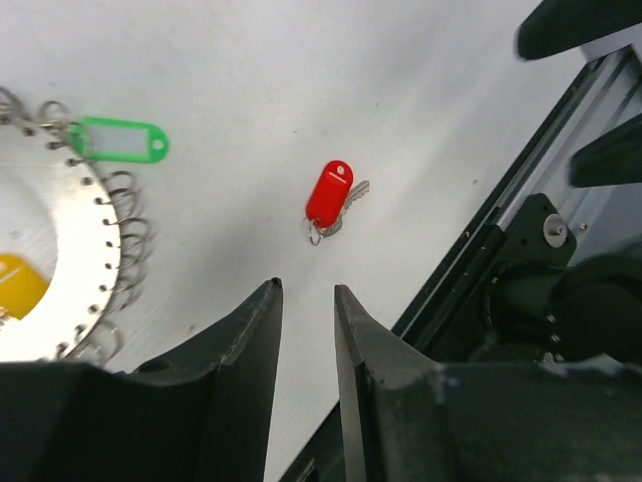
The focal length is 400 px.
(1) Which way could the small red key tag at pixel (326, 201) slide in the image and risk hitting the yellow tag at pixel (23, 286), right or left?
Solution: left
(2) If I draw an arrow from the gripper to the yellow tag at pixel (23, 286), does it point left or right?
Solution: left
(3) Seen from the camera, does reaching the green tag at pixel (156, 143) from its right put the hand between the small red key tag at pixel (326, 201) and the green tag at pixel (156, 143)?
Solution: yes
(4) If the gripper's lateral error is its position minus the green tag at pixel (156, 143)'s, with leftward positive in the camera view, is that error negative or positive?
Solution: negative
